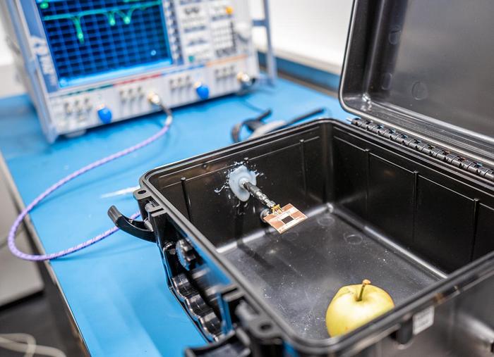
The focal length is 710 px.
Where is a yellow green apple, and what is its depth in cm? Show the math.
Location: (356, 307)
Edge pixels: (326, 323), (385, 291)
Size in the image = sqrt((385 - 326)^2 + (323 - 291)^2) = 67 px
Actual size ≈ 7.0 cm
Depth = focal length * actual size / size in the image = 710 * 7.0 / 67 = 74.2 cm
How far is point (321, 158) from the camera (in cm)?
97.7
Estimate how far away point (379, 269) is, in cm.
88.5
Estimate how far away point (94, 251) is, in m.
0.967
